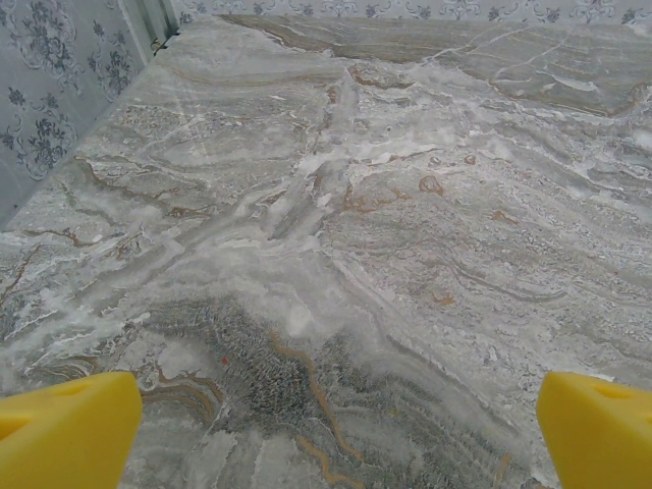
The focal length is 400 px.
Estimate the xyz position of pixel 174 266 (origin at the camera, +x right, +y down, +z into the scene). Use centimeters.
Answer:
(-7.9, 1.1, 20.2)

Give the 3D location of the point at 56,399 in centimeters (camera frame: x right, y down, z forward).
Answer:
(-5.2, 2.9, 7.5)

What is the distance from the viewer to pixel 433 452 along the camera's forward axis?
0.468ft

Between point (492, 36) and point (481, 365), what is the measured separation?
297 millimetres

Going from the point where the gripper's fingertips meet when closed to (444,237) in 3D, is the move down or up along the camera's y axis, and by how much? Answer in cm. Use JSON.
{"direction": "up", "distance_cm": 3.9}

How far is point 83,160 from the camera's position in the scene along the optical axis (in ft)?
0.853

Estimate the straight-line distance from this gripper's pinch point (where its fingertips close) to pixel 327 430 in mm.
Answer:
66

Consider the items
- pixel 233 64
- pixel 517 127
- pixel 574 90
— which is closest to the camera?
pixel 517 127

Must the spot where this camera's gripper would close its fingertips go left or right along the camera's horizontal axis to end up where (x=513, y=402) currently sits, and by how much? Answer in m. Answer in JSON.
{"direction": "right", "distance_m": 0.069}

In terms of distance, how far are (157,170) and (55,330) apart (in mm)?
111

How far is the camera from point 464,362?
0.163 metres

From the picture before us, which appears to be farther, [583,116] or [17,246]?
[583,116]

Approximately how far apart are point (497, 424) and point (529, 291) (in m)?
0.064

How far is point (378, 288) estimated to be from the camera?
18.7 cm

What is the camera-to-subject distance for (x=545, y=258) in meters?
0.193

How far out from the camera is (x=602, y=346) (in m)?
0.164

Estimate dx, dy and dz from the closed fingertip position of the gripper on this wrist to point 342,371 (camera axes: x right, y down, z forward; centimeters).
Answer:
(0.4, 1.7, 7.1)

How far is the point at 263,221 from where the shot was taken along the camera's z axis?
0.217 meters

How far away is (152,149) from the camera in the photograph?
0.865ft

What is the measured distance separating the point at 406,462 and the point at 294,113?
22.5 cm

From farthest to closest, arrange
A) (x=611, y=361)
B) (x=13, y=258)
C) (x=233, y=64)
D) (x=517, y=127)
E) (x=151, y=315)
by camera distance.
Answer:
(x=233, y=64), (x=517, y=127), (x=13, y=258), (x=151, y=315), (x=611, y=361)

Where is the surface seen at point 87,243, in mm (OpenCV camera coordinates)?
(-132, -1, 214)

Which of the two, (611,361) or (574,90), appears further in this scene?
(574,90)

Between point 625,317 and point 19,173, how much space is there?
0.400 meters

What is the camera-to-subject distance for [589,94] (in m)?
0.276

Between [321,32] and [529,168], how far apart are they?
23.1cm

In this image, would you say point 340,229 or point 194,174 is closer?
point 340,229
